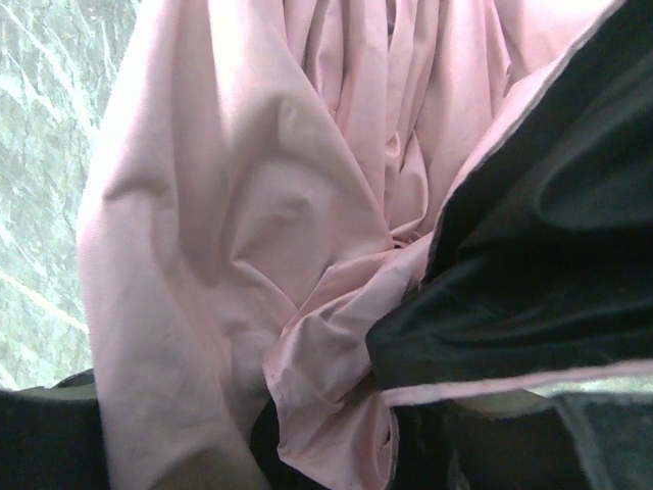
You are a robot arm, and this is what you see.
**camera to the spot at pixel 472,111 distance pls
[cm]**
12.5 centimeters from the camera.

**How long would a straight line from the spot at pixel 251,344 to the spot at pixel 444,312 be (cm)?**
That's roughly 4.4 centimeters.

**Depth estimate for the spot at pixel 444,312, please. [cm]**
7.3 centimeters or so.

**the depth at the spot at pixel 251,344 (cm)?**
Roughly 9.7 centimeters.

**Is the spot at pixel 26,234 nearer to the camera than the spot at pixel 602,257, or the other way round?**
The spot at pixel 602,257.

**What depth would a depth sensor at the camera report for the spot at pixel 494,75 (cm)?**
I'd say 12.5 centimeters.

**Is distance camera to the spot at pixel 549,241 smaller than 3 centimeters?**
no

**How far is the spot at pixel 26,234 to the spot at pixel 602,257 (cm)?**
It's about 22.4 centimeters.

